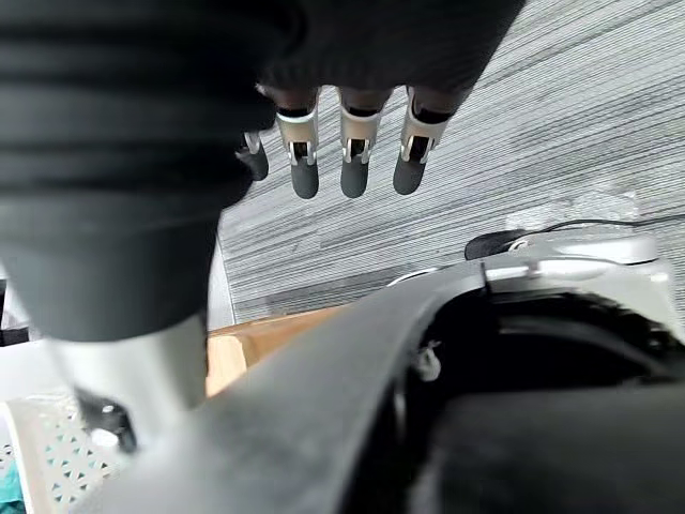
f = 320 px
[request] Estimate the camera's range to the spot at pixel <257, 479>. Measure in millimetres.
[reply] Somewhere near 52 millimetres.
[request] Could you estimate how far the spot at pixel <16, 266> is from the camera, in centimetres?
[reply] I'd say 5.2 centimetres.
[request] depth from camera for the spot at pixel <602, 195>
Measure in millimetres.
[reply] It's roughly 546 millimetres from the lens.
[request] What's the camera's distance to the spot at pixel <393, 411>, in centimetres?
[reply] Roughly 6.7 centimetres from the viewpoint.
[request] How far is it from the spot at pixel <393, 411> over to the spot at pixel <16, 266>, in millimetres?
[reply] 72 millimetres or so.
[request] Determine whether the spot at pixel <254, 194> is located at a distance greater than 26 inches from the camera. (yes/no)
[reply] yes
